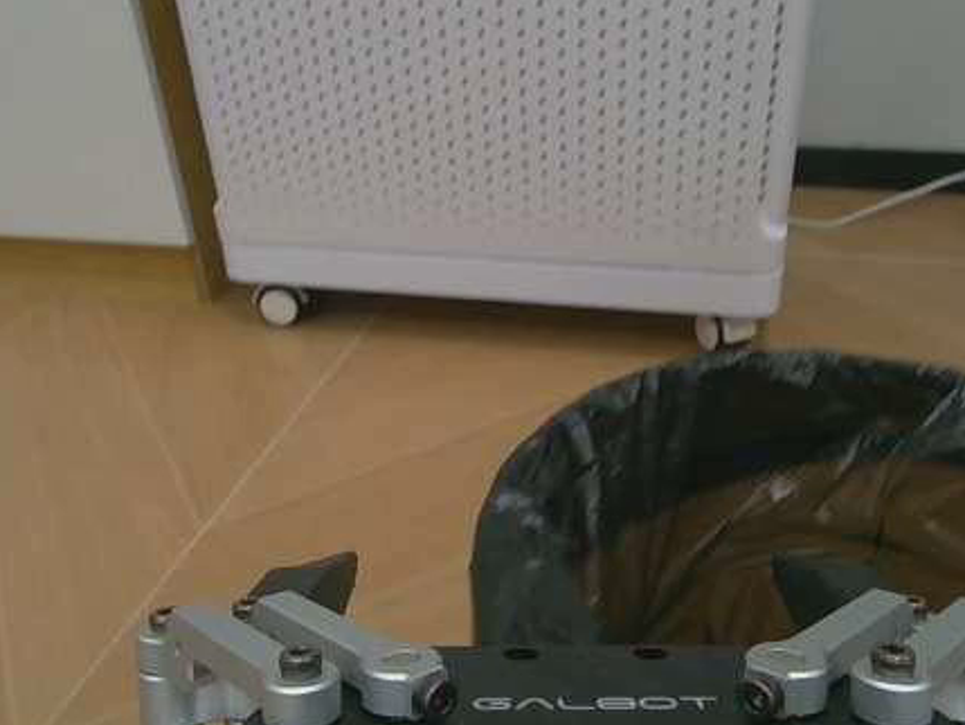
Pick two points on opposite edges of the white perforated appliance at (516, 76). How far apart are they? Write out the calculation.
Real size ≈ 54.1 cm
Edges: (196, 76), (801, 76)
Apparent size = 801 − 196 = 605 px
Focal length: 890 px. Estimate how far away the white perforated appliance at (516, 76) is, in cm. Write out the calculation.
Depth = focal length × real size ÷ apparent size = 890 × 54.1 ÷ 605 = 79.6 cm
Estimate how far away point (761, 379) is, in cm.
35.8
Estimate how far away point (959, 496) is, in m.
0.334
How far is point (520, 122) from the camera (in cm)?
77.1
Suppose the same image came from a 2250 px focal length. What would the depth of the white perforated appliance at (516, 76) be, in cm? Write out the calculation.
Depth = focal length × real size ÷ apparent size = 2250 × 54.1 ÷ 605 = 201.2 cm
